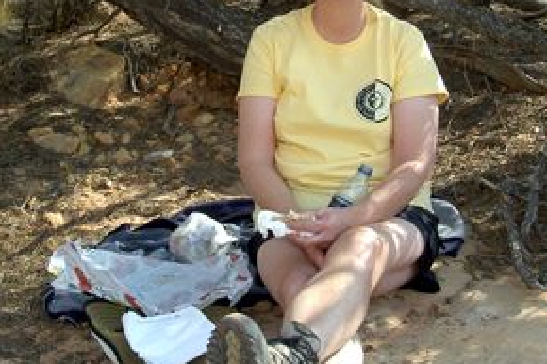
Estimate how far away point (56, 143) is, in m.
4.617
